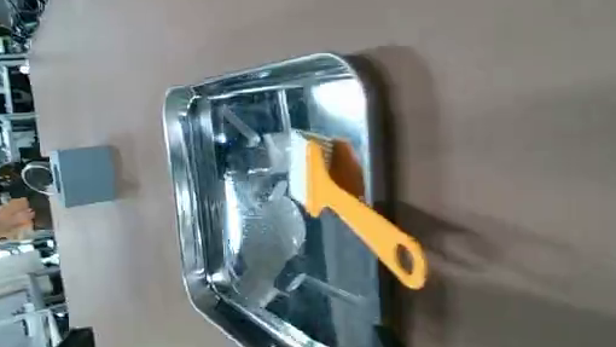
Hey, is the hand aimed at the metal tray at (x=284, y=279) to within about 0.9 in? no
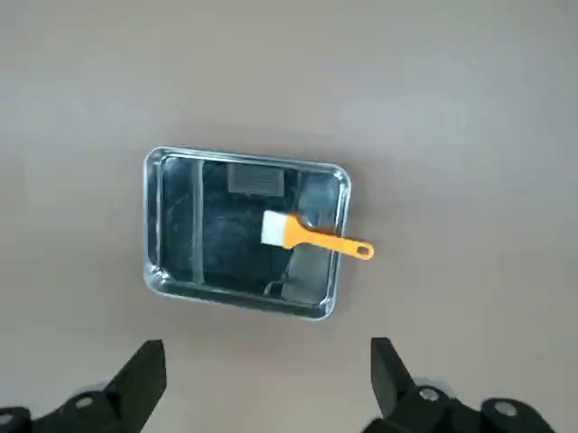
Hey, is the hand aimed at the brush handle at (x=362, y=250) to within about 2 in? no
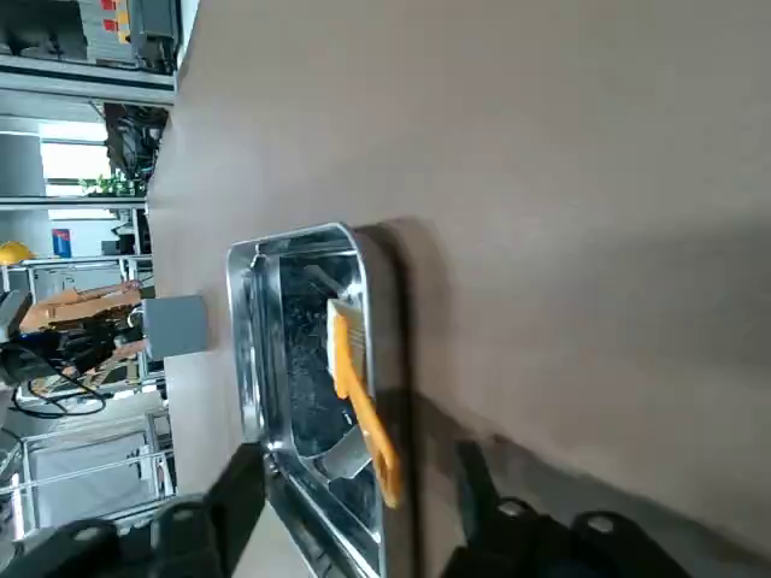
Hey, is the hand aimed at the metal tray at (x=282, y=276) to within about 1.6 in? no
